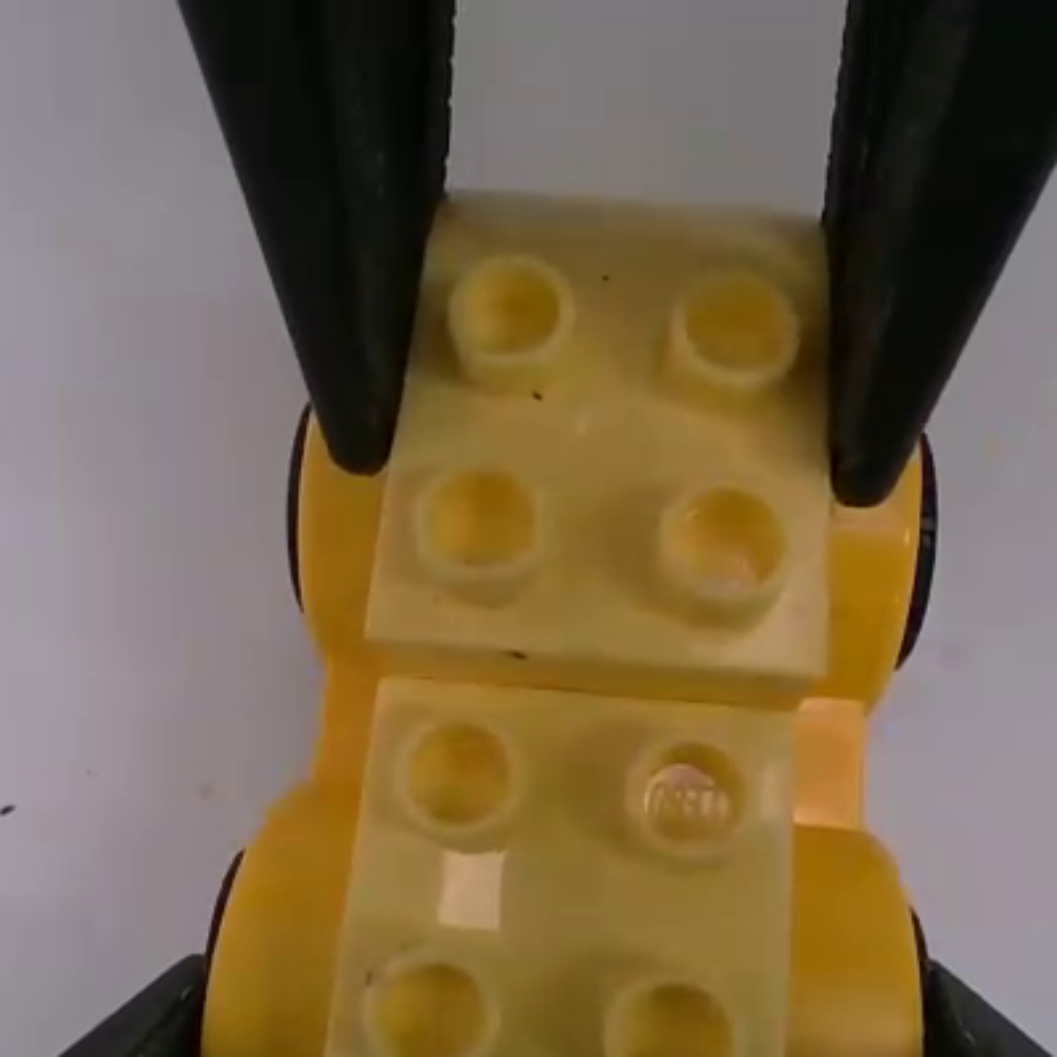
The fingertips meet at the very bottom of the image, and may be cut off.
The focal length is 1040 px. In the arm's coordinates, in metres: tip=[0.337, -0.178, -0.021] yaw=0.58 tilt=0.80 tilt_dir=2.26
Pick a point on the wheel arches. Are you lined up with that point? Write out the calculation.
Wheel arches: at (286, 1005)
Where the gripper would land if lowered vertically: (545, 1018)
Error right in the picture ≈ -0.016 m
Error up in the picture ≈ 0.001 m
Picture right, in the arm's axes = (cos(yaw), sin(yaw)) = (cos(0.58), sin(0.58)) = (0.836, 0.548)
Picture up, in the arm's axes = (-sin(yaw), cos(yaw)) = (-0.548, 0.836)
Move = error right · picture right + error up · picture up = -0.016 · (0.836, 0.548) + 0.001 · (-0.548, 0.836) = (-0.014, -0.008) m
Goal = tip + move = (0.337, -0.178) + (-0.014, -0.008) = (0.323, -0.186) m
Length of the move = √((-0.014)² + (-0.008)²) = 0.016 m
Lined up (within 0.02 m)? 0.016 < 0.02, so yes
